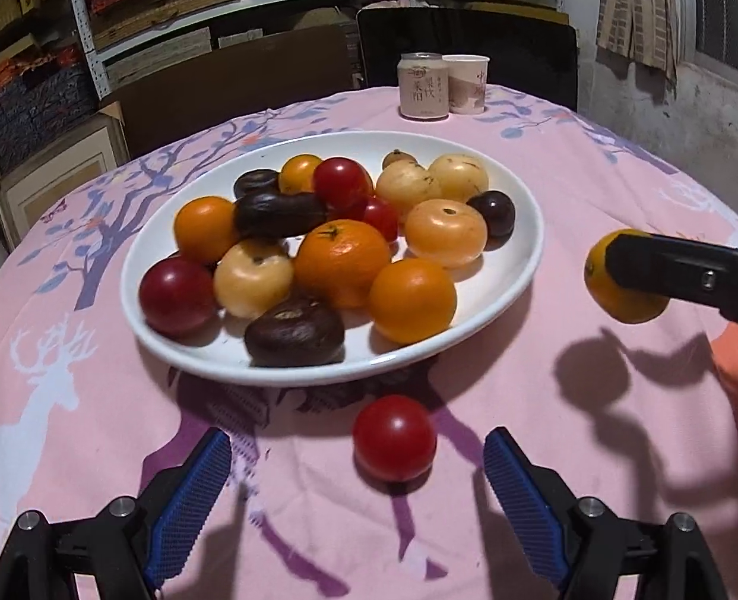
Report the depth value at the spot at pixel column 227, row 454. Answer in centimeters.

10cm

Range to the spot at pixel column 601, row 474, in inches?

4in

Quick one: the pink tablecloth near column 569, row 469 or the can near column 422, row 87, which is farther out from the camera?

the can

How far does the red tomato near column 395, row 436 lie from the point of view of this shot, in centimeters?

11cm

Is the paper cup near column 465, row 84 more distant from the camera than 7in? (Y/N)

Y

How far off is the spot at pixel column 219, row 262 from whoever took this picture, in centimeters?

17cm

